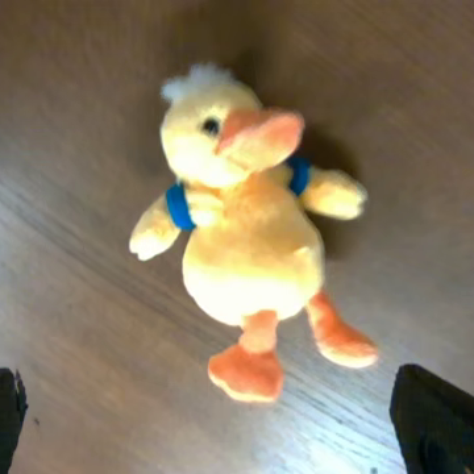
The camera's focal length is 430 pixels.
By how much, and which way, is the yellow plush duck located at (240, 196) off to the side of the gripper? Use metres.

0.013 right

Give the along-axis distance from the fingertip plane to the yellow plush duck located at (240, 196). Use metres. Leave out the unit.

0.099

